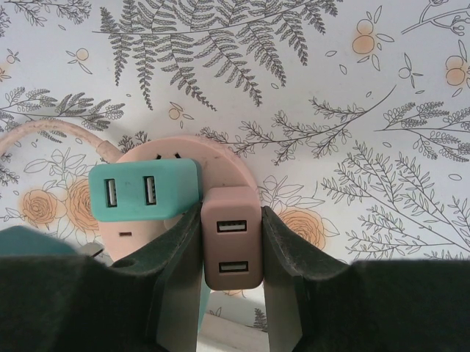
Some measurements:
The vertical direction in the picture that takes the pink two-port plug at pixel (231, 242) to the round pink socket is up.
Measured against the light teal plug at pixel (143, 192), the round pink socket falls to the right in the image.
compared to the light teal plug at pixel (143, 192), the pink two-port plug at pixel (231, 242) is more to the right in this shot.
